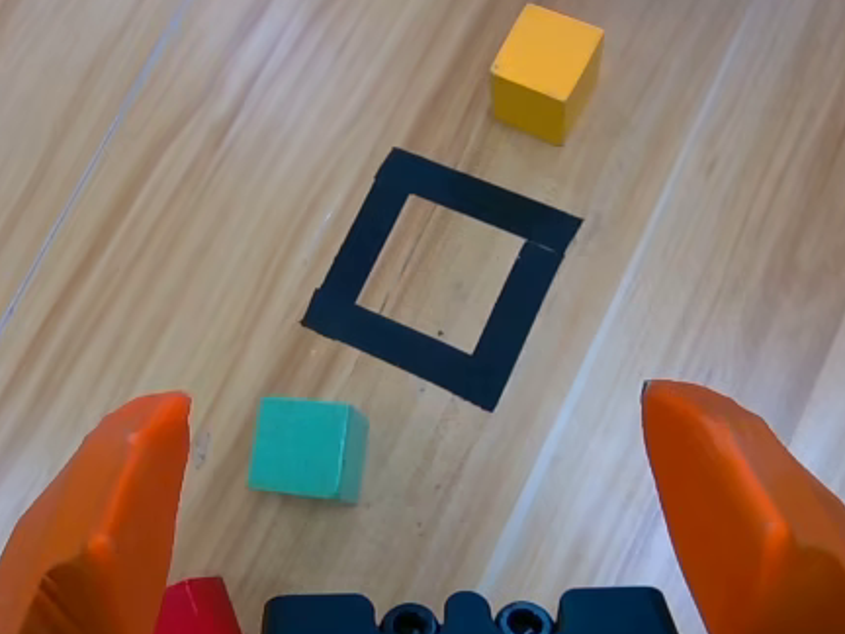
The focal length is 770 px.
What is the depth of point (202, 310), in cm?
39.0
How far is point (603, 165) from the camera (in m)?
0.365
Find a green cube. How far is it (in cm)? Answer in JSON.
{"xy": [311, 443], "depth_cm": 32.1}
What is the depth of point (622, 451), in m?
0.334
